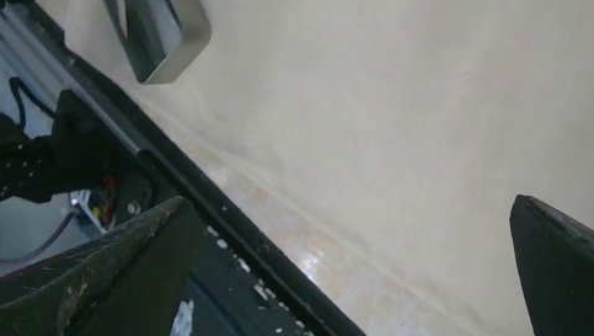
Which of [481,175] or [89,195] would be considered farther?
[89,195]

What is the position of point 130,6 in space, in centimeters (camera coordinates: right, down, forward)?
(-15.2, -15.0, 50.6)

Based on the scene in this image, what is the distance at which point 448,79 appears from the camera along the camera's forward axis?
1.085 ft

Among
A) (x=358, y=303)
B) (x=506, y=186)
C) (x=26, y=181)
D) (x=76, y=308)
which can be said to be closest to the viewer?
(x=76, y=308)

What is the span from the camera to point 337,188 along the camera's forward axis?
0.406 metres

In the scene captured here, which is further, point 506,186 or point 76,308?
point 506,186

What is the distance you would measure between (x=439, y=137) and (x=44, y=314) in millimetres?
291

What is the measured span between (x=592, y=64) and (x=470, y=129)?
8.2 cm

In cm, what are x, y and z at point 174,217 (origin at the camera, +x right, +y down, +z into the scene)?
(-2.9, 1.2, 13.6)

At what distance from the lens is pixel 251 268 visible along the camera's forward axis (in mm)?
491

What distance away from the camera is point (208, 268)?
52.6cm

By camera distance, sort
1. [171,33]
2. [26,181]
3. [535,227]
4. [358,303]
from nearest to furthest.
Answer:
1. [535,227]
2. [358,303]
3. [171,33]
4. [26,181]

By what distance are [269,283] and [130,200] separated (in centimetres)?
19.6

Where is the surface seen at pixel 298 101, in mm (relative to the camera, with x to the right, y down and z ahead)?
(2, -52, 419)

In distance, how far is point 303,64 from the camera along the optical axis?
0.409 m

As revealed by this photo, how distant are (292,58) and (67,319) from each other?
345 mm

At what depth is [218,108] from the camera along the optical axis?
0.482 meters

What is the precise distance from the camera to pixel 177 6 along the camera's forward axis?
46.5 cm

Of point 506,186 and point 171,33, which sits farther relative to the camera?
point 171,33

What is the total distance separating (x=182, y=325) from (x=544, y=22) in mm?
442

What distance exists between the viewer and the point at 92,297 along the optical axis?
9.8cm

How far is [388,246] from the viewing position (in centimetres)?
38.3
